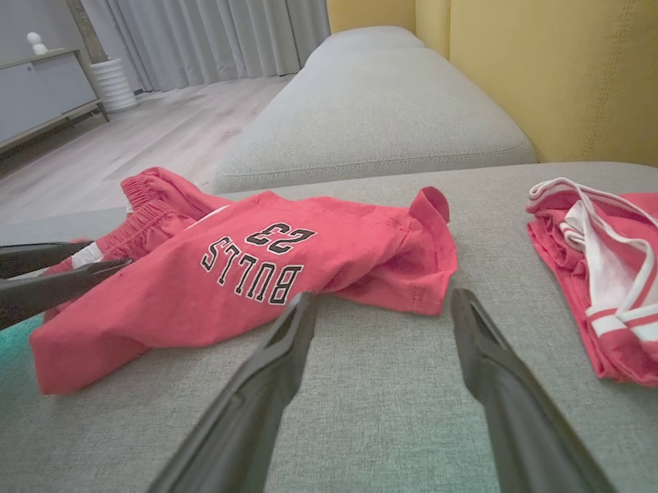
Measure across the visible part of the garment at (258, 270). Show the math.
Real size ≈ 22.8 cm
Opposite edges: (57, 313), (449, 231)
Apparent size = √((449 − 57)² + (313 − 231)²) = 400 px
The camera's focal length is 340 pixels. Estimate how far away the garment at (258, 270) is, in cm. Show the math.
Distance = focal length × real size / apparent size = 340 × 22.8 / 400 = 19.4 cm
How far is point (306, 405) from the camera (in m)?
0.17
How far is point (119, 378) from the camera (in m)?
0.19
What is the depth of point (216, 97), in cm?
267.0
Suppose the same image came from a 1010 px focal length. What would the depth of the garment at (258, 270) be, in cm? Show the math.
Distance = focal length × real size / apparent size = 1010 × 22.8 / 400 = 57.6 cm
